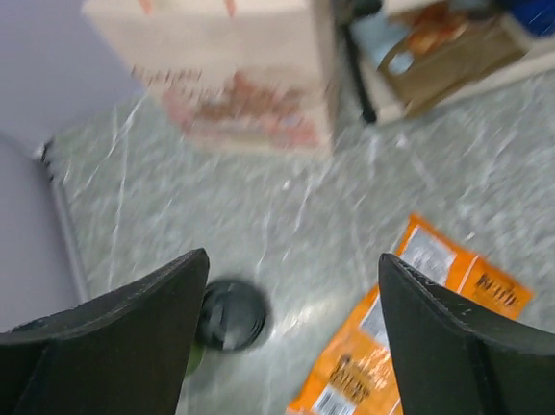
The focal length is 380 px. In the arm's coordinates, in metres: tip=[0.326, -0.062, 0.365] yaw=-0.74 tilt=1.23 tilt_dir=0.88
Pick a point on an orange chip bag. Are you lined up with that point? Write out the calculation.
Orange chip bag: at (349, 394)
Spot straight below the gripper: (340, 322)
Offset right in the image ~ 0.011 m
Offset up in the image ~ -0.080 m
Image right, in the arm's axes = (cos(yaw), sin(yaw)) = (cos(-0.74), sin(-0.74)) = (0.738, -0.674)
Image up, in the arm's axes = (-sin(yaw), cos(yaw)) = (0.674, 0.738)
Move = offset right * image right + offset up * image up = 0.011 * (0.738, -0.674) + (-0.080) * (0.674, 0.738) = (-0.046, -0.066) m
Goal = tip + move = (0.326, -0.062) + (-0.046, -0.066) = (0.280, -0.128) m
Length of the move = sqrt((-0.046)**2 + (-0.066)**2) = 0.080 m
Lined up (within 0.02 m)? 0.080 >= 0.02, so no
